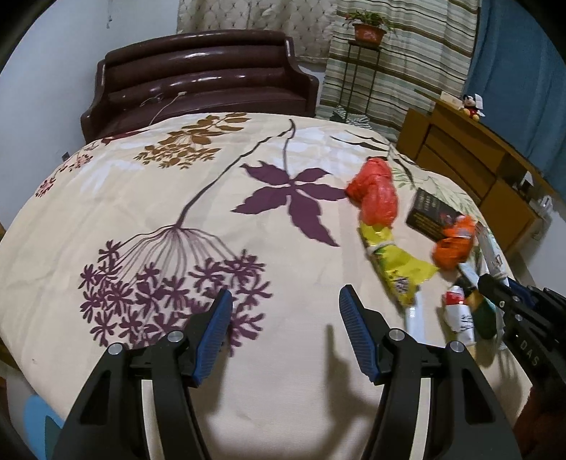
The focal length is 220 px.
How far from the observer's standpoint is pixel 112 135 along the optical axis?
1.05 metres

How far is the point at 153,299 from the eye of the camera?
13.3cm

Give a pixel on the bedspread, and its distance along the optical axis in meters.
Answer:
(138, 197), 0.206 meters

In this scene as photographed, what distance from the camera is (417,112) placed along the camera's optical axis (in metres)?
1.37

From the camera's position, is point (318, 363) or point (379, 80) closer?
point (318, 363)

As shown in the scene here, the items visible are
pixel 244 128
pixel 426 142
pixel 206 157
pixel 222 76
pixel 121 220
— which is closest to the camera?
pixel 121 220

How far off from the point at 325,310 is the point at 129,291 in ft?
0.48

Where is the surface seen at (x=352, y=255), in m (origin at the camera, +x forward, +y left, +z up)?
(0.181, -0.059, -0.021)

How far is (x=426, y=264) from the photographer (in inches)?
5.39

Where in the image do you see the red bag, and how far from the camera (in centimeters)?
(375, 194), 19.1 centimeters

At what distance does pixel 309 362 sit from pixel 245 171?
0.684ft

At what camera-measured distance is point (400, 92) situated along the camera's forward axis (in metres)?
1.62

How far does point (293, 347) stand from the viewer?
0.409ft

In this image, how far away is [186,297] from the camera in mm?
138

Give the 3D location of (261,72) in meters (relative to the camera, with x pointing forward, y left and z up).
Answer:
(1.707, 0.212, 1.507)

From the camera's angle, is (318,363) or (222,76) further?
(222,76)

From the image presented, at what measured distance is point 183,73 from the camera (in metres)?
1.47

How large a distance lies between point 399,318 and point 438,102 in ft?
5.55

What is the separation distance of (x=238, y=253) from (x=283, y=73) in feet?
7.30
